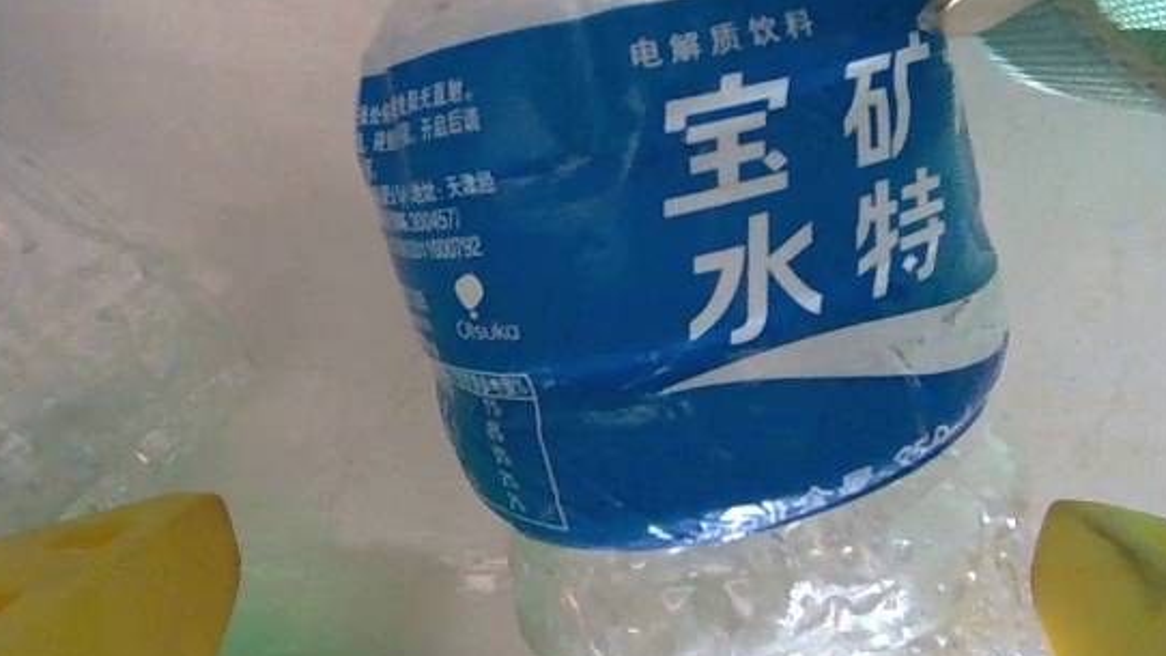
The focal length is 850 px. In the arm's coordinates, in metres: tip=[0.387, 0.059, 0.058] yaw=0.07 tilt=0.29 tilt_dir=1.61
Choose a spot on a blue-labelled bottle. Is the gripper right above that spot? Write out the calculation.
Blue-labelled bottle: pixel (672, 280)
Where the gripper would land: (632, 404)
Offset right in the picture ≈ 0.002 m
Offset up in the picture ≈ 0.034 m
Picture right, in the arm's axes = (cos(yaw), sin(yaw)) = (cos(0.07), sin(0.07)) = (0.998, 0.070)
Picture up, in the arm's axes = (-sin(yaw), cos(yaw)) = (-0.070, 0.998)
Move = offset right × picture right + offset up × picture up = 0.002 × (0.998, 0.070) + 0.034 × (-0.070, 0.998) = (0.000, 0.034) m
Target = tip + move = (0.387, 0.059) + (0.000, 0.034) = (0.387, 0.093) m
Length of the move = √(0.000² + 0.034²) = 0.034 m
Lined up (within 0.02 m)? 0.034 ≥ 0.02, so no
